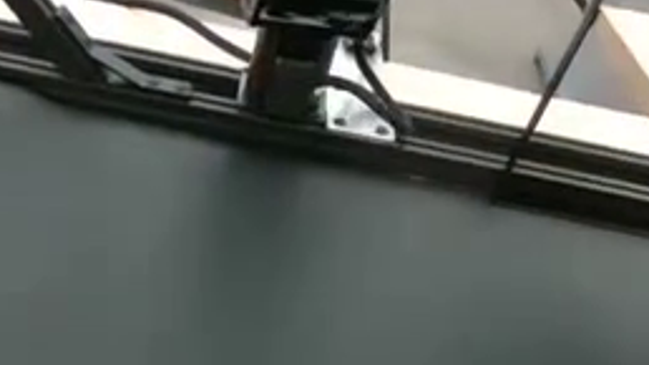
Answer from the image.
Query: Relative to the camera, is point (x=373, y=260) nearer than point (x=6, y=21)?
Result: yes
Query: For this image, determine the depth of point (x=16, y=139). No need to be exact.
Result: 505 mm
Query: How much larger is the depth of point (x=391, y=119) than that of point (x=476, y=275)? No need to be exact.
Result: 79 mm
